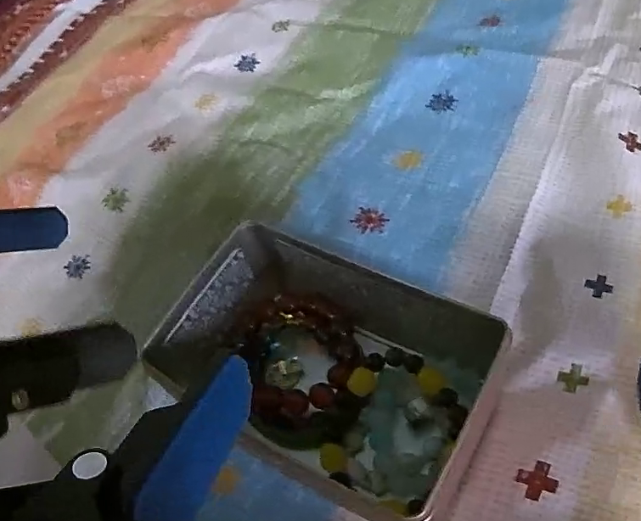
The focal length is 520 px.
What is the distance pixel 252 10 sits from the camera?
49.6 cm

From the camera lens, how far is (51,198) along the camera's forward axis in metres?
0.402

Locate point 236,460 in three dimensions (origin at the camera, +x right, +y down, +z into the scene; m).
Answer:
(-0.048, 0.103, 0.256)

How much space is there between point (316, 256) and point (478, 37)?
0.888 feet

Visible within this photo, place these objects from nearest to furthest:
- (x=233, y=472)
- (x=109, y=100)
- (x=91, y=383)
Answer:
(x=91, y=383), (x=233, y=472), (x=109, y=100)

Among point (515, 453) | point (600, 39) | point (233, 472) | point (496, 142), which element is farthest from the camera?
point (600, 39)

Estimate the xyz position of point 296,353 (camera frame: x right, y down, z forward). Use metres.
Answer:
(-0.014, 0.051, 0.285)

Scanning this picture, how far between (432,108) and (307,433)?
24.4cm

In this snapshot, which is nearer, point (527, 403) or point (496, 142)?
point (527, 403)

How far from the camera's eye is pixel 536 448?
0.734ft

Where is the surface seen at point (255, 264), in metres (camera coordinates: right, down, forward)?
(-0.035, 0.002, 0.275)

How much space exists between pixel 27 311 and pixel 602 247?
1.290 feet

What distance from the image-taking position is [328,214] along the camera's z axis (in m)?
0.334

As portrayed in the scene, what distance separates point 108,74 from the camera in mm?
496

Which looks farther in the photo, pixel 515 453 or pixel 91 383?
pixel 515 453

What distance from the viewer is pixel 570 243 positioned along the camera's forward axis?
27.7 centimetres

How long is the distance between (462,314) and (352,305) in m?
0.066

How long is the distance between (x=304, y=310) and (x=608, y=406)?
0.169 metres

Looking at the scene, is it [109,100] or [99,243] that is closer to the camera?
[99,243]

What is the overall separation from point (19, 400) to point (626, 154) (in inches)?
13.66

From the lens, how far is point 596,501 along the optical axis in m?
0.200

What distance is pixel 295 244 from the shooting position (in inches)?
9.97

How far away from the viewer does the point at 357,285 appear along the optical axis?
0.812 ft
